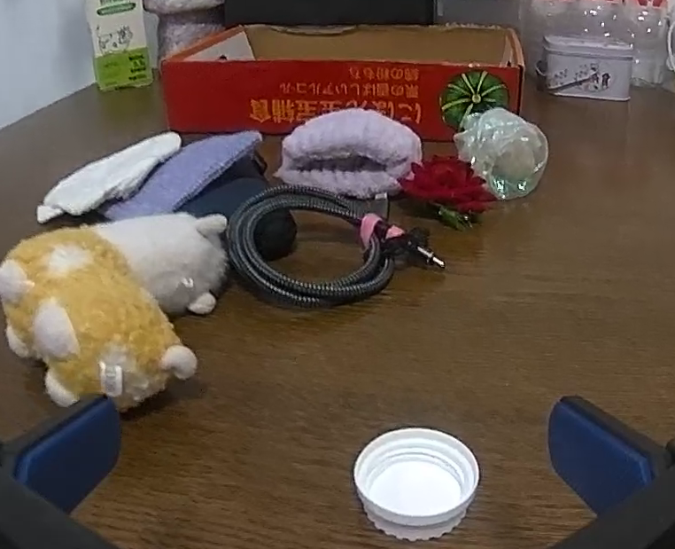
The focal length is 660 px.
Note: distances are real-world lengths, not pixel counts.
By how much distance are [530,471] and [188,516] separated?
0.126 m

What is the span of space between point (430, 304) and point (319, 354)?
69 millimetres

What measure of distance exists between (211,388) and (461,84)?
362 mm

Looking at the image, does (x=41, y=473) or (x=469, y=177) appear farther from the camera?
(x=469, y=177)

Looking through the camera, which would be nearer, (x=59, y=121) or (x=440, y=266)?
(x=440, y=266)

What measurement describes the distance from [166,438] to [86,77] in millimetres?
903

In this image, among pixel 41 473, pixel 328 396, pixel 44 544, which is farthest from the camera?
pixel 328 396

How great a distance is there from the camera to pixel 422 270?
0.367m

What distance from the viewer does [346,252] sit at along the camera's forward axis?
0.388 metres

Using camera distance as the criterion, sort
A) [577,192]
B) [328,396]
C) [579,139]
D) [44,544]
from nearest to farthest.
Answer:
[44,544]
[328,396]
[577,192]
[579,139]

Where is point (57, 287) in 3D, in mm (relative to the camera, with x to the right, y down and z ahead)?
(-116, 6, 255)

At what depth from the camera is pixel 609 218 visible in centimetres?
41.9

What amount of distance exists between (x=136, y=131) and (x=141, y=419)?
0.435m

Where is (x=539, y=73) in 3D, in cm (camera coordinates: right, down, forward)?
(24.0, -23.6, 72.9)

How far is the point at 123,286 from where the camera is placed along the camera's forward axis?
0.859 feet

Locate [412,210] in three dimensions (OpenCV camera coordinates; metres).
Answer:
(0.050, -0.042, 0.437)

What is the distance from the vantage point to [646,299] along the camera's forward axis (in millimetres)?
330

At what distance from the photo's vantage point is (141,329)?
0.248 meters

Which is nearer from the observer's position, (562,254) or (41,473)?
(41,473)

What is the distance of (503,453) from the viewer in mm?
242

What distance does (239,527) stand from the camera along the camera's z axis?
215mm

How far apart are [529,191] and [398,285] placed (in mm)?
155

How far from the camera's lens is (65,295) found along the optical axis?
0.812 ft
